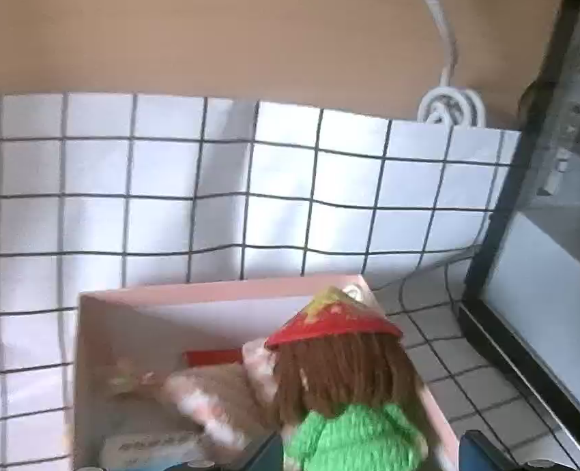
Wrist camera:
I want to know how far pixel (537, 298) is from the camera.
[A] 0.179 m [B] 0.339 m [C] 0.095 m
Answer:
[B] 0.339 m
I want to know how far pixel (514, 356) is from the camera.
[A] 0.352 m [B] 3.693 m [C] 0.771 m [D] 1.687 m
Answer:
[A] 0.352 m
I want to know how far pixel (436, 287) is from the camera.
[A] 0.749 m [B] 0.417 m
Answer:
[B] 0.417 m
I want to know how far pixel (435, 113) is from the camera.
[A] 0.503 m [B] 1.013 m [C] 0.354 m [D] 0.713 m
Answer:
[C] 0.354 m
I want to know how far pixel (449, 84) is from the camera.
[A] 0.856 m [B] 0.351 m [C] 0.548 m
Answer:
[B] 0.351 m
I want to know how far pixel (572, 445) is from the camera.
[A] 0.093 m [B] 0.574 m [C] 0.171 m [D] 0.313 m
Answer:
[D] 0.313 m
